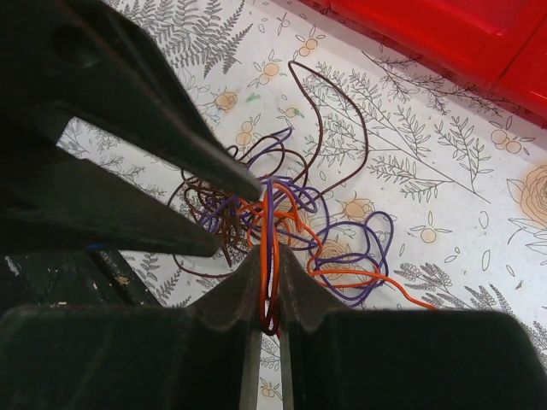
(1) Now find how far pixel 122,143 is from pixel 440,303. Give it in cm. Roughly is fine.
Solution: approx. 28 centimeters
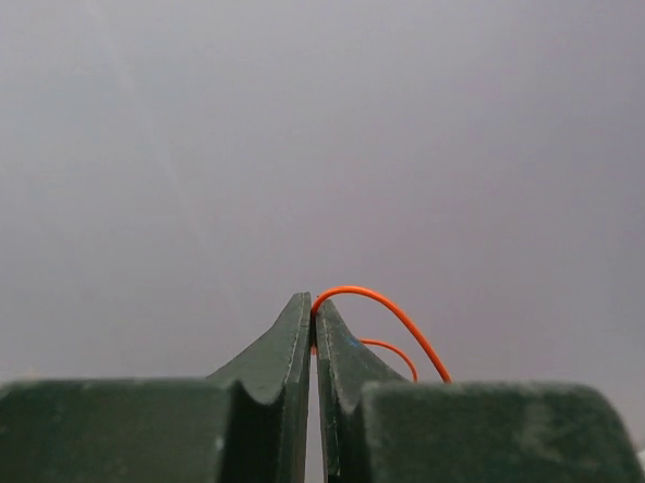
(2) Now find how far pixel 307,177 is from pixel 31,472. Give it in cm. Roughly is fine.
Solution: approx. 52 centimeters
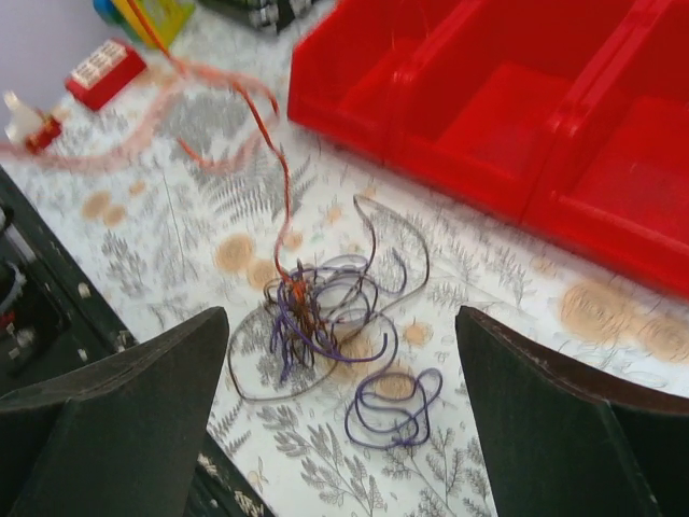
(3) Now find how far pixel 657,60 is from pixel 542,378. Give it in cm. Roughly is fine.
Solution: approx. 35 centimeters
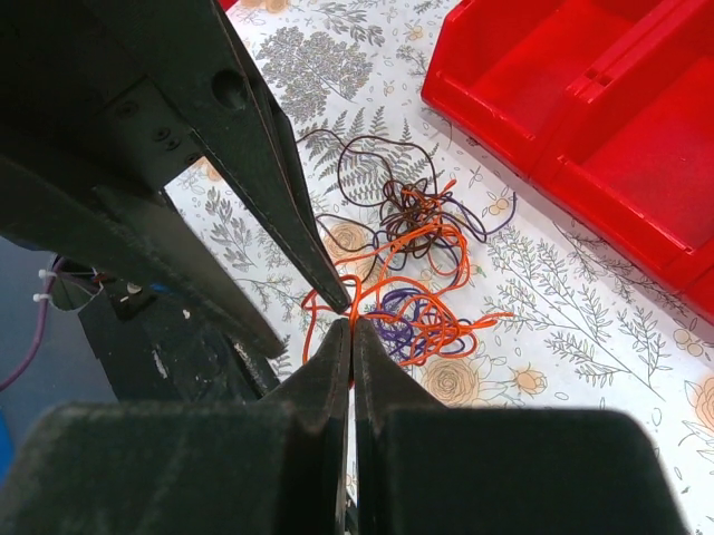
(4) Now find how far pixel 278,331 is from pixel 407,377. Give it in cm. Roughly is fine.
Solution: approx. 30 centimeters
